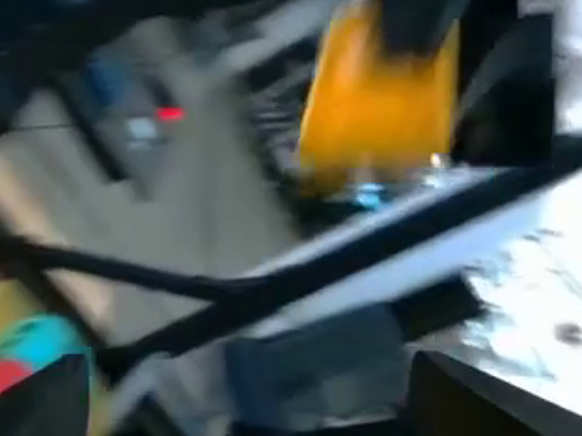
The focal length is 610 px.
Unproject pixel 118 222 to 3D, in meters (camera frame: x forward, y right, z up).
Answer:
(3.167, -0.929, -0.024)

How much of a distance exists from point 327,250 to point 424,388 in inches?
23.63

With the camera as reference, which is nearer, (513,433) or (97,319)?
(513,433)

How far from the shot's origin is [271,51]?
229.20 inches

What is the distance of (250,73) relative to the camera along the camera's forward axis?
234.80 inches

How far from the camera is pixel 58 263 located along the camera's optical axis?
66.3cm

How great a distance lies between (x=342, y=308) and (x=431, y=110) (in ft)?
9.541

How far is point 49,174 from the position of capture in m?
2.670

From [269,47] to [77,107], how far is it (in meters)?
4.925

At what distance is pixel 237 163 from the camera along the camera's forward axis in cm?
587.1

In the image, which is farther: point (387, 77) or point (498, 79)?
point (498, 79)

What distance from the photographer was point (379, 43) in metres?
0.171

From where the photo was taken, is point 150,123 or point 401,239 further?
point 150,123

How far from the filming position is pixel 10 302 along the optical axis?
1.883 ft

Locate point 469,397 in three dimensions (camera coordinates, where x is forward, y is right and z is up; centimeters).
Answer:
(9.0, 2.5, -2.6)

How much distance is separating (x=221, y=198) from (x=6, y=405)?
5.289 metres

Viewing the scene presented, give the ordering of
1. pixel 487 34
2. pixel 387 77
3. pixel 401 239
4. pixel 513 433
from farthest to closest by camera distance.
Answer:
1. pixel 401 239
2. pixel 487 34
3. pixel 387 77
4. pixel 513 433

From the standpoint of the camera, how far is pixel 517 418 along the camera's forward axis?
81 millimetres

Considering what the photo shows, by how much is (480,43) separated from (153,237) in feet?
11.316

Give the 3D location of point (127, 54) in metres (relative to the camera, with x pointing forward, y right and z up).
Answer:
(1.343, -0.366, 0.364)

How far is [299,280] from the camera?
703 millimetres

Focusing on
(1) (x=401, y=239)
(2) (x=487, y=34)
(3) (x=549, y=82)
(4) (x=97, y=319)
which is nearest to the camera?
(2) (x=487, y=34)

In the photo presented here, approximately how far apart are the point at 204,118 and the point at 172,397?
4909 mm
